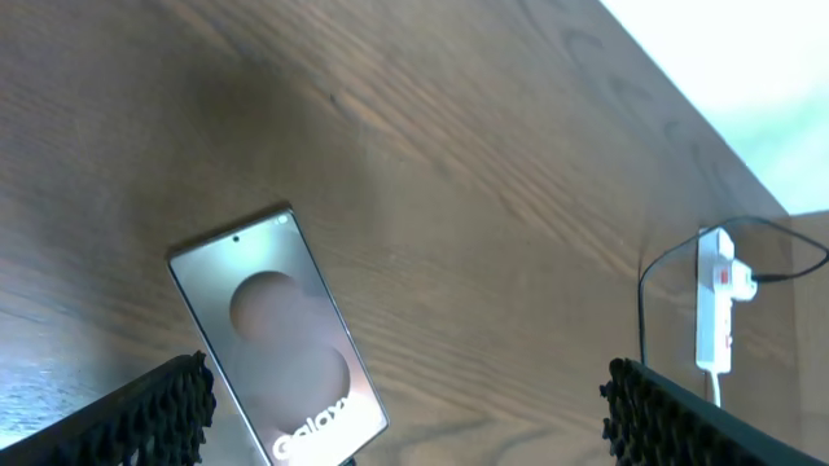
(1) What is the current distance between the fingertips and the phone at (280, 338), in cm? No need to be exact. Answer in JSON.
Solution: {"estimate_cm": 19}
